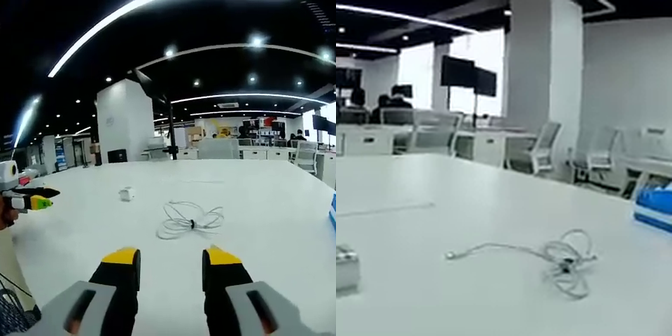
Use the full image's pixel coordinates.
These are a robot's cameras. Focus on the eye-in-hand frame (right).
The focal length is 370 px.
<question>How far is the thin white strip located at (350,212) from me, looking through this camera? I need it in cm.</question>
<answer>Roughly 52.8cm</answer>
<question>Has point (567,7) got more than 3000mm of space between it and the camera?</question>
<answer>Yes</answer>
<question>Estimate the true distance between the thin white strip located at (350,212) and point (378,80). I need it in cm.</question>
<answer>Roughly 567.7cm</answer>
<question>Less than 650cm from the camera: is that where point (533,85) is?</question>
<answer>Yes</answer>
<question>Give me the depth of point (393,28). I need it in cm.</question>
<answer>Roughly 548.1cm</answer>
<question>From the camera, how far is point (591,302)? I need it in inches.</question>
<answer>Roughly 13.1in</answer>
